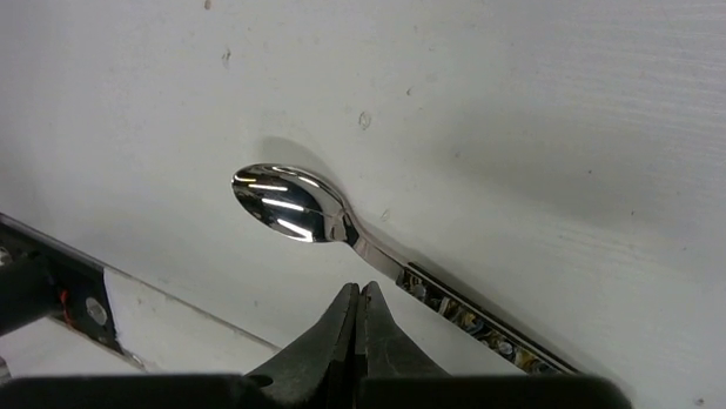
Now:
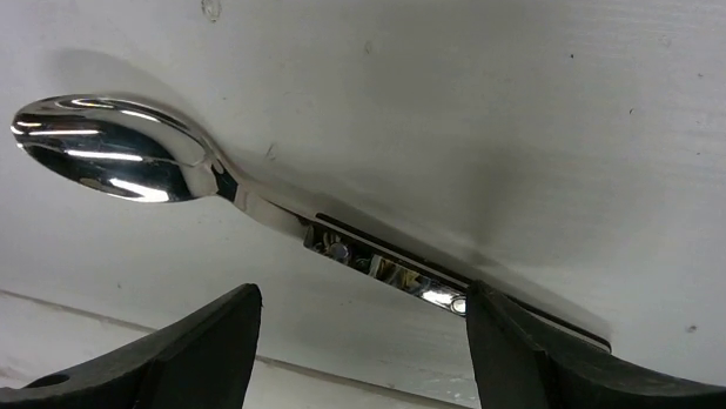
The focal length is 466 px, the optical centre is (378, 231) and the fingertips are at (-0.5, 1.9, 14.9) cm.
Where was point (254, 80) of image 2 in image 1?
[382, 167]
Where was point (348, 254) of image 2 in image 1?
[425, 294]
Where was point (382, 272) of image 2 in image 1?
[448, 311]
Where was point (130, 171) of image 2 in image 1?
[291, 216]
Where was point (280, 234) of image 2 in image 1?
[380, 273]
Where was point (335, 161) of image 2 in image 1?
[427, 226]
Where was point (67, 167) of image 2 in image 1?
[257, 208]
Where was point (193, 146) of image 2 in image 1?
[335, 204]
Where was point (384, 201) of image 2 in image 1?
[456, 260]
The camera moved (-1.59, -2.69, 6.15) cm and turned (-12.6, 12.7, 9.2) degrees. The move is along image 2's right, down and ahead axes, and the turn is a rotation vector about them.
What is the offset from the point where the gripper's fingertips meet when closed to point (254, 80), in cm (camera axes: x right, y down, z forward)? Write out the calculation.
In image 1: (382, 167)
Lens distortion: small, but the point shifts too little to triangulate reliably
Depth ≈ 14.3 cm
Right of the camera = (x − centre x) × depth ÷ focal length = (254 − 378) × 14.3 ÷ 466 = -3.8 cm
Down from the camera = (y − centre y) × depth ÷ focal length = (80 − 231) × 14.3 ÷ 466 = -4.6 cm
From the fingertips = (right, down, depth) − fingertips = (-3.8, -4.6, 14.3) − (-0.5, 1.9, 14.9) = (-3.3, -6.5, -0.6) cm
Between the fingers? no
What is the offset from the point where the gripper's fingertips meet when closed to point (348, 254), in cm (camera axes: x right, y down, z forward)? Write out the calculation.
In image 1: (425, 294)
Lens distortion: small
With the camera's turn undone = (425, 294) rotated by (12.6, -12.7, -9.2) degrees = (323, 191)
Parallax in y = 191 − 254 = -63 px
Pixels from centre = 191 − 231 = -40 px
Depth = (focal length × move down − pixels from centre × move ahead) ÷ parallax = (466 × (-2.69) − (-40) × 6.15) ÷ (-63) = (-1253.54 − (-246)) ÷ (-63) = -1007.54 ÷ (-63) = 16.0 cm
Right of the camera = (x − centre x) × depth ÷ focal length = (348 − 378) × 16.0 ÷ 466 = -1.0 cm
Down from the camera = (y − centre y) × depth ÷ focal length = (254 − 231) × 16.0 ÷ 466 = 0.8 cm
From the fingertips = (right, down, depth) − fingertips = (-1.0, 0.8, 16.0) − (-0.5, 1.9, 14.9) = (-0.5, -1.1, 1.1) cm
Between the fingers? no
